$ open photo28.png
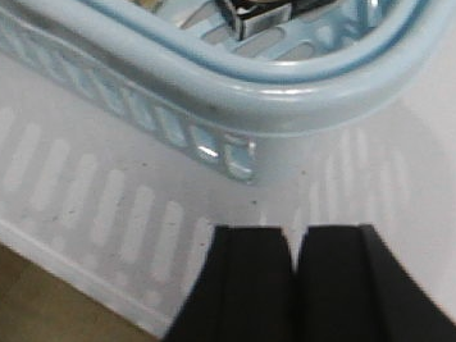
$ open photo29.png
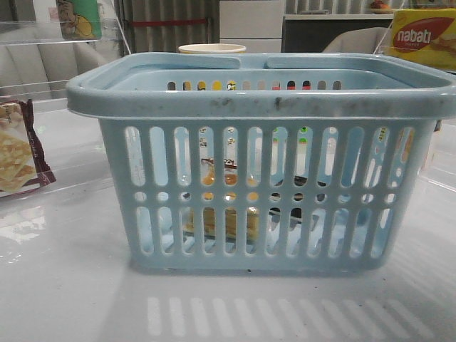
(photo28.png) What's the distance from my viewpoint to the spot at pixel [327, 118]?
7.4 inches

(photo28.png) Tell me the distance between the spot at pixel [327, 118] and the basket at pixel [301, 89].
0.6 inches

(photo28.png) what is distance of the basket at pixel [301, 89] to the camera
7.1 inches

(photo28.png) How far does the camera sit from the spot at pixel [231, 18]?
15.1 inches

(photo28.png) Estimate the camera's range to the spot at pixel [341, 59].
7.2 inches

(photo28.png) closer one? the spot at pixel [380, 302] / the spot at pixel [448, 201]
The spot at pixel [380, 302]

